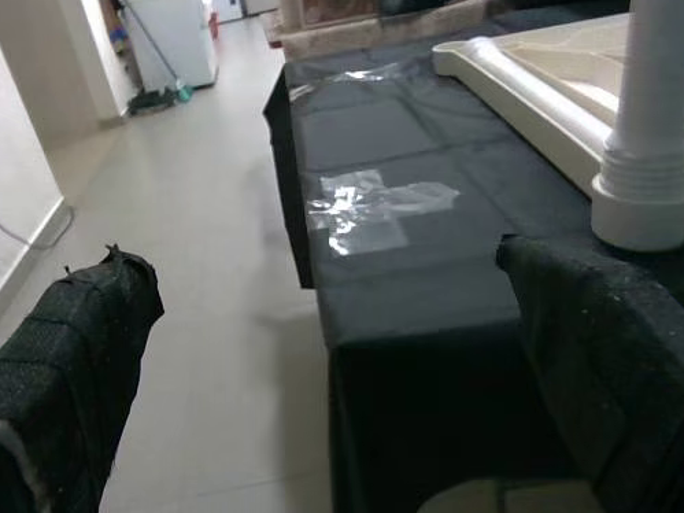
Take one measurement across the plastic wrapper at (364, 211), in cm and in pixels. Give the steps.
Real size: about 12.2 cm
Edges: (308, 221), (457, 196)
Size in the image = sqrt((457 - 308)^2 + (221 - 196)^2) = 151 px
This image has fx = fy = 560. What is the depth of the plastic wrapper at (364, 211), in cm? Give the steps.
Depth = focal length * real size / size in the image = 560 * 12.2 / 151 = 45.2 cm
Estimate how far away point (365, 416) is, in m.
0.298
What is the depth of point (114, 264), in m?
0.093
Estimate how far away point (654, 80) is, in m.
0.311
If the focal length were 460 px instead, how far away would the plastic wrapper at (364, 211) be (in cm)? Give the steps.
Depth = focal length * real size / size in the image = 460 * 12.2 / 151 = 37.2 cm
